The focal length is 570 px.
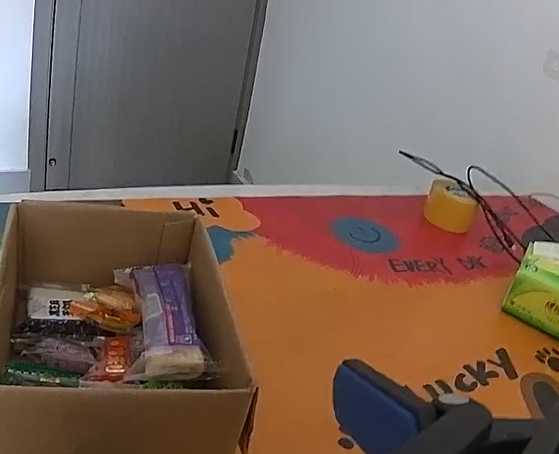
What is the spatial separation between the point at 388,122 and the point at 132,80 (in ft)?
3.321

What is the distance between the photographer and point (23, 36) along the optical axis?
1747 mm

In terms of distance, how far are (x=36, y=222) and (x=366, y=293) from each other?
0.354m

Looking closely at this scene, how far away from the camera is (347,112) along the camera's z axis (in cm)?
170.0

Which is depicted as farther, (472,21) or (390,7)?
(390,7)

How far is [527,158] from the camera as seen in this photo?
1.132 m

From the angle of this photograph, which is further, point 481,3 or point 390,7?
point 390,7

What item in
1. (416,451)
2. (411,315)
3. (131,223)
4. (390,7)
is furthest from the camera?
(390,7)

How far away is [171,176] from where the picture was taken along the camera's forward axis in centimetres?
231.8

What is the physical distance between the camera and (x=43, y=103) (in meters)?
1.903

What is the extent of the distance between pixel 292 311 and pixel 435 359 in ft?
0.499

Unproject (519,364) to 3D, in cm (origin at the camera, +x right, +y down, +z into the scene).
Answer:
(26.3, 14.2, 55.8)

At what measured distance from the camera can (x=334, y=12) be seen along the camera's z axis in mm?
1725

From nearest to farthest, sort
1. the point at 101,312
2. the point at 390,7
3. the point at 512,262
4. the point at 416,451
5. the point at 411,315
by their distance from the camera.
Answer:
the point at 416,451 → the point at 101,312 → the point at 411,315 → the point at 512,262 → the point at 390,7

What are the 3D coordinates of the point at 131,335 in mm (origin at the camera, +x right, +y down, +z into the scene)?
(-103, 77, 386)

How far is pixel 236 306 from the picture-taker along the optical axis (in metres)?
0.540

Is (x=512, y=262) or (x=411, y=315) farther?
(x=512, y=262)

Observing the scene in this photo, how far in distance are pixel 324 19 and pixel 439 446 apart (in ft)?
6.034

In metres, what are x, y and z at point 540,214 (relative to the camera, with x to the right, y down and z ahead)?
(0.496, -0.024, 0.986)

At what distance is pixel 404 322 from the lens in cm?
58.0

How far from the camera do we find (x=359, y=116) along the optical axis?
1656 millimetres

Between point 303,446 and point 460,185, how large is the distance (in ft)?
1.831

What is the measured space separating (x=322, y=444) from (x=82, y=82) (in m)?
1.837
